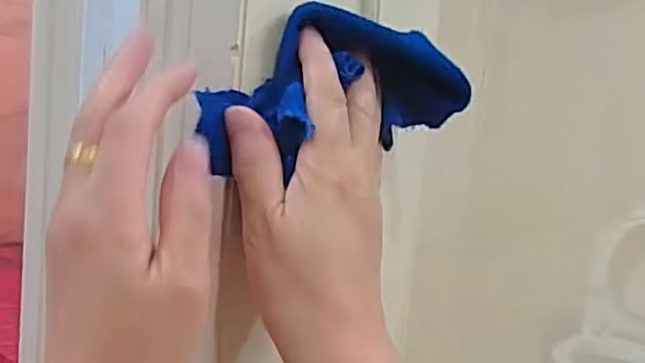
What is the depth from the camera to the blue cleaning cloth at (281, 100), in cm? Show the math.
Edge pixels: (209, 169), (469, 81)
Real size across the view ≈ 12.8 cm
Apparent size = √((469 − 209)² + (169 − 81)²) = 274 px
Focal length ≈ 670 px
Depth = focal length × real size / apparent size = 670 × 12.8 / 274 = 31.3 cm
